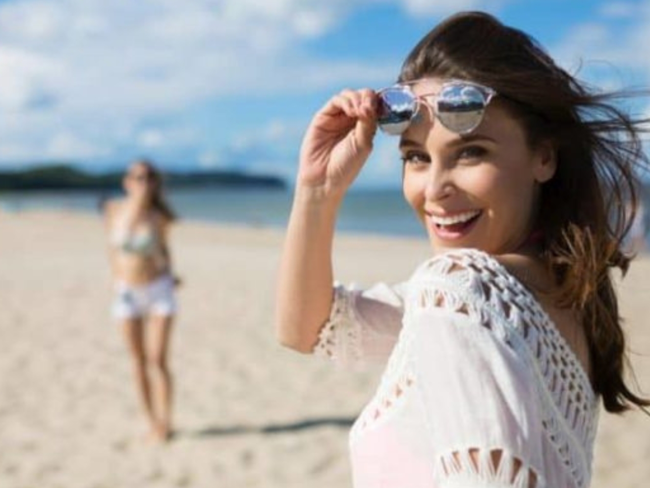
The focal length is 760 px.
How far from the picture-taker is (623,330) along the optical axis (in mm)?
1617

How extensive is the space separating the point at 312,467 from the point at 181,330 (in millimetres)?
4813

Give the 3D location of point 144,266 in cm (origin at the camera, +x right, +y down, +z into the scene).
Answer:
(-140, 18, 589)

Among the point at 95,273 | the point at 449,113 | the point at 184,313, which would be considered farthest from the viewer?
the point at 95,273

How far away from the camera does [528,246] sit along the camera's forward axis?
4.66 feet

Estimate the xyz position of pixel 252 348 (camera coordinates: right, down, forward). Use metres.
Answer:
(-0.83, 1.18, 8.68)

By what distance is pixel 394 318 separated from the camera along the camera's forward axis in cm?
178

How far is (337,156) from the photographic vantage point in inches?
60.7

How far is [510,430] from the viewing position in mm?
1049

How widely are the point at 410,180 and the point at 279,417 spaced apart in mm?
5183

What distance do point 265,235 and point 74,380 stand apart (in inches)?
885

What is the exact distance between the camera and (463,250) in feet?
4.07

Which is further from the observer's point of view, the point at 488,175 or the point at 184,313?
the point at 184,313

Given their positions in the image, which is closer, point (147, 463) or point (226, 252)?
point (147, 463)

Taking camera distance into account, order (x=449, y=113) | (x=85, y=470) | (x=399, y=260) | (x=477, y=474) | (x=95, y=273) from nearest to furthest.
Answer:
(x=477, y=474) → (x=449, y=113) → (x=85, y=470) → (x=95, y=273) → (x=399, y=260)

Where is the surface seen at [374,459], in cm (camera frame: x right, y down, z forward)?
(8, 35, 126)

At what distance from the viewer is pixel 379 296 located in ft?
5.81

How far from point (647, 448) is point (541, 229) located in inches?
190

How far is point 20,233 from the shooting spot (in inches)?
1043

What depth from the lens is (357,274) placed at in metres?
15.7

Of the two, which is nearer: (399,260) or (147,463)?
(147,463)

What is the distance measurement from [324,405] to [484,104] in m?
5.64

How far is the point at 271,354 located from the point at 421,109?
7178 mm
